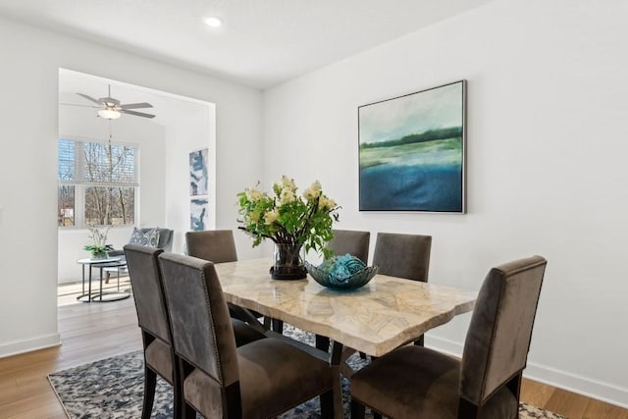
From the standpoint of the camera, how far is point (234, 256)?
2.93 meters

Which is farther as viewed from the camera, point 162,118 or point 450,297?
point 162,118

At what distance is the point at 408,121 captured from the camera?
3041 mm

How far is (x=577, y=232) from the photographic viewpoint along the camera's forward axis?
7.45 ft

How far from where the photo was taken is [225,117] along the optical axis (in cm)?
425

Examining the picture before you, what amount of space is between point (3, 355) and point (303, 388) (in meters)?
2.64

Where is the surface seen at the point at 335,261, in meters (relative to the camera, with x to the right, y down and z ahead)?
(0.11, 0.26, 1.89)

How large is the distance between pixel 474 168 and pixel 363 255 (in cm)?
104

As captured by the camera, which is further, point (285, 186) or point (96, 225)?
point (96, 225)

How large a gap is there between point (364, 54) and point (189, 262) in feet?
9.25

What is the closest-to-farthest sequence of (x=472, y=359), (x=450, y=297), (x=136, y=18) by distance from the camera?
1. (x=472, y=359)
2. (x=450, y=297)
3. (x=136, y=18)

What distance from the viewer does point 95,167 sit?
597 cm

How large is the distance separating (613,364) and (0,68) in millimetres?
4585

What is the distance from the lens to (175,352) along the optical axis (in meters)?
1.58

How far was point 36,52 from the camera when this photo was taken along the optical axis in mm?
2947

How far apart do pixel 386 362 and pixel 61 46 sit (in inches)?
136

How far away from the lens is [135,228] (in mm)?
6121

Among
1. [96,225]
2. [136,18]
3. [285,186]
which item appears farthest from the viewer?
[96,225]

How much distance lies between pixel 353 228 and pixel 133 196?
448 centimetres

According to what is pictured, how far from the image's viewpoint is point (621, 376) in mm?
2133

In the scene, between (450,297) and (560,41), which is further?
(560,41)

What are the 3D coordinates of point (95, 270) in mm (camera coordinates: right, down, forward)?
(-3474, 968, 5914)

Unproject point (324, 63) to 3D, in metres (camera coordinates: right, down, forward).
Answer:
(0.10, -1.47, 3.74)
